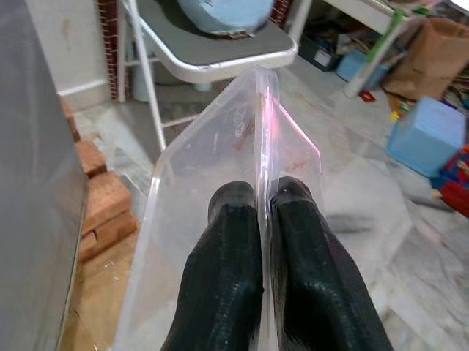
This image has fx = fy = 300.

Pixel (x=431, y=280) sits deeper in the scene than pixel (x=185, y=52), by 11 inches.
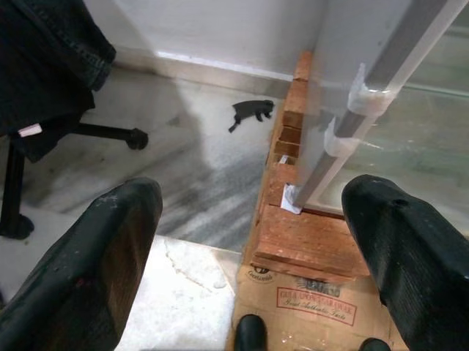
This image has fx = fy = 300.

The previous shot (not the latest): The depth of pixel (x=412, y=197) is 42 inches.
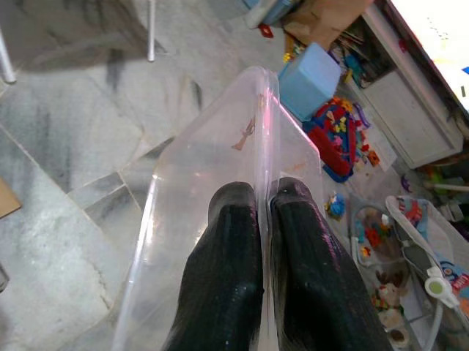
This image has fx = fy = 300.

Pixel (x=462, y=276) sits 46 inches from the camera.
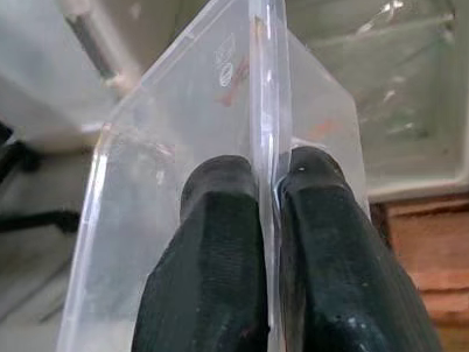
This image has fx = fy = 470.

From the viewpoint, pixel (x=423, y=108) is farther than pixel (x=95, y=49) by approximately 6 inches.
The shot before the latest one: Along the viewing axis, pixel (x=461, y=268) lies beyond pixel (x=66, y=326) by 21 inches.
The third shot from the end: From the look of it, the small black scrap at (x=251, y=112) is 34 inches from the camera.
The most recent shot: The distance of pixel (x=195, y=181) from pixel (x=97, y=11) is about 19 inches.
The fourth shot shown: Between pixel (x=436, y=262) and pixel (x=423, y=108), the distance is 8 inches.
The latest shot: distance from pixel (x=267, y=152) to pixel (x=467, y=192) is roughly 24 inches
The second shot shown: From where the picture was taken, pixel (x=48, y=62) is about 16 inches away.
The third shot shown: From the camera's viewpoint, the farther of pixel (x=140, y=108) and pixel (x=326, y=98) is pixel (x=326, y=98).
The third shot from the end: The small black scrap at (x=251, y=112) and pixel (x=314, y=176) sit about 20 inches from each other.
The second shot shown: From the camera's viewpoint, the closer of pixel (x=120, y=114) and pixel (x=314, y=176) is pixel (x=314, y=176).
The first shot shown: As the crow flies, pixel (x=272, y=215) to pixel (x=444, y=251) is 45 inches.
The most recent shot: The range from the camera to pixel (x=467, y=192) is 24 inches.
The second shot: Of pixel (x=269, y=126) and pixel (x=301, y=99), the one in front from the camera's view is pixel (x=301, y=99).
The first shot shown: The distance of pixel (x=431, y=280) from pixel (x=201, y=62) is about 37 inches.
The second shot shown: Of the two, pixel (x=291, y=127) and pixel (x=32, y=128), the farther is pixel (x=291, y=127).
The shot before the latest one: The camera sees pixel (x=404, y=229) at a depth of 44 inches.
